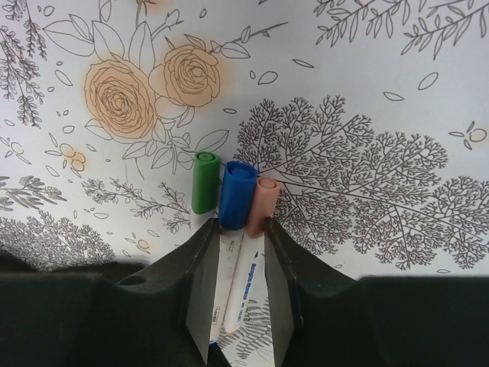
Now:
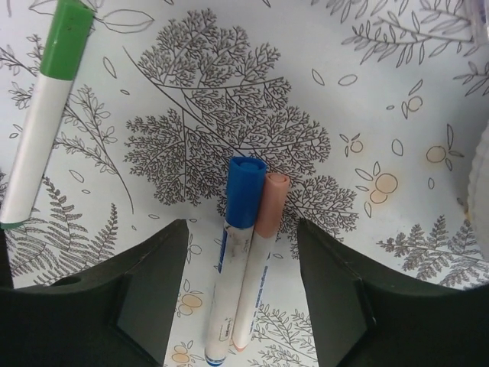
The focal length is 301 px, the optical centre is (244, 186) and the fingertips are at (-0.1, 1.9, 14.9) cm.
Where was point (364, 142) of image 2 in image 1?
[485, 127]
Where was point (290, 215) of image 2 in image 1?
[435, 228]
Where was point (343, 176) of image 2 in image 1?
[478, 169]
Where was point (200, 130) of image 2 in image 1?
[306, 192]
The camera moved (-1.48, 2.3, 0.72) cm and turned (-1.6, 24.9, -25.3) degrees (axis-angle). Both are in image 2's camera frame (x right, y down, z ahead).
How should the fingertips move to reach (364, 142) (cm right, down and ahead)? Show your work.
Match in image 1: (485, 127)
Lens distortion: small
Without the rotation = (485, 127) rotated by (1.6, -24.9, 25.3) degrees = (324, 193)
Shift in y = 193 - 142 = 51 px
Pixels from centre = 193 - 186 = 7 px
Depth = (focal length × move down - pixels from centre × move ahead) / shift = (301 × 2.3 - 7 × 0.72) / 51 = (692.3 - 5.04) / 51 = 687.26 / 51 = 13.5 cm
Right of the camera = (x - centre x) × depth / focal length = (364 - 244) × 13.5 / 301 = 5.4 cm
Down from the camera = (y - centre y) × depth / focal length = (142 - 186) × 13.5 / 301 = -2.0 cm
From the fingertips = (right, down, depth) - fingertips = (5.4, -2.0, 13.5) - (-0.1, 1.9, 14.9) = (5.5, -3.9, -1.4) cm
Between the fingers? no
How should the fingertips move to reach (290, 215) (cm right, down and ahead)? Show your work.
Match in image 1: (435, 228)
Lens distortion: small
Without the rotation = (435, 228) rotated by (1.6, -24.9, 25.3) degrees = (259, 255)
Shift in y = 255 - 215 = 40 px
Pixels from centre = 255 - 186 = 69 px
Depth = (focal length × move down - pixels from centre × move ahead) / shift = (301 × 2.3 - 69 × 0.72) / 40 = (692.3 - 49.68) / 40 = 642.62 / 40 = 16.1 cm
Right of the camera = (x - centre x) × depth / focal length = (290 - 244) × 16.1 / 301 = 2.5 cm
Down from the camera = (y - centre y) × depth / focal length = (215 - 186) × 16.1 / 301 = 1.6 cm
From the fingertips = (right, down, depth) - fingertips = (2.5, 1.6, 16.1) - (-0.1, 1.9, 14.9) = (2.6, -0.3, 1.2) cm
Between the fingers? maybe
